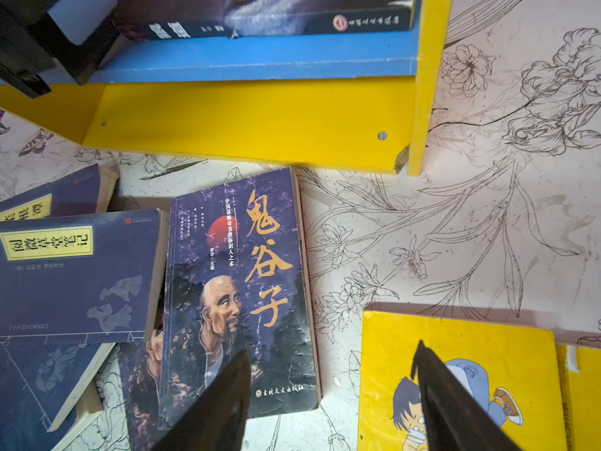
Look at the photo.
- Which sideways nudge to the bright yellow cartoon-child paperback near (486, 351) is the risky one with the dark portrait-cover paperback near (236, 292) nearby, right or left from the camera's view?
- Left
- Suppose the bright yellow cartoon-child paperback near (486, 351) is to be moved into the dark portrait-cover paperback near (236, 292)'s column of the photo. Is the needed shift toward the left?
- Yes
